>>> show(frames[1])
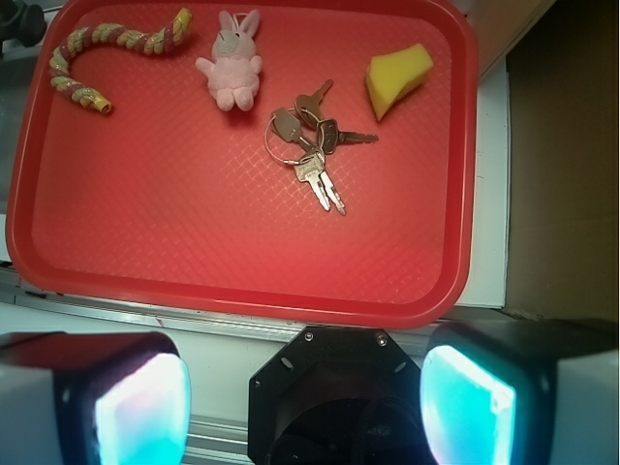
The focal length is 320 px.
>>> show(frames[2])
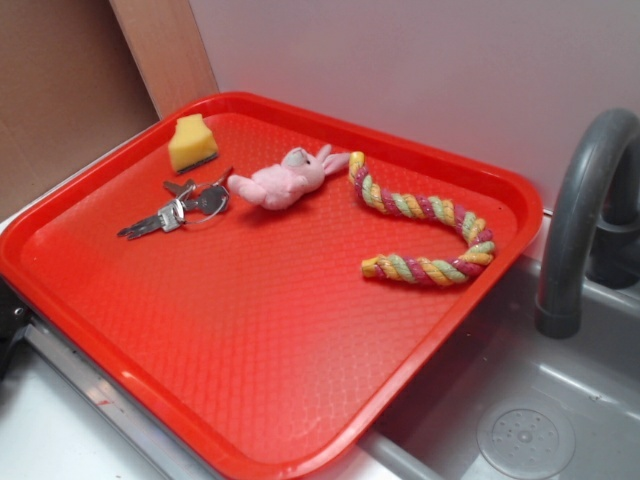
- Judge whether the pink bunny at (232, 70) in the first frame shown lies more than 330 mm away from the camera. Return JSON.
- {"result": false}
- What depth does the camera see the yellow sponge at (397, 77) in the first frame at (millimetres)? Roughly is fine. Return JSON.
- {"result_mm": 256}
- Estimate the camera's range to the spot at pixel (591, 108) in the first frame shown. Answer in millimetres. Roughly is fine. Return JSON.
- {"result_mm": 190}
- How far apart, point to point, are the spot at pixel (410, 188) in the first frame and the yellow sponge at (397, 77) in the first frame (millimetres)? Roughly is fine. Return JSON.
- {"result_mm": 92}
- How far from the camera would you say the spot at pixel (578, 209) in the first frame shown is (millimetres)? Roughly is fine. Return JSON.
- {"result_mm": 203}
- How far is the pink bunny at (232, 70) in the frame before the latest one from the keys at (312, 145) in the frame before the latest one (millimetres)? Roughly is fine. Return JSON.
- {"result_mm": 91}
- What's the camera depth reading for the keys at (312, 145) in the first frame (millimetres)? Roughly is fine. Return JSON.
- {"result_mm": 280}
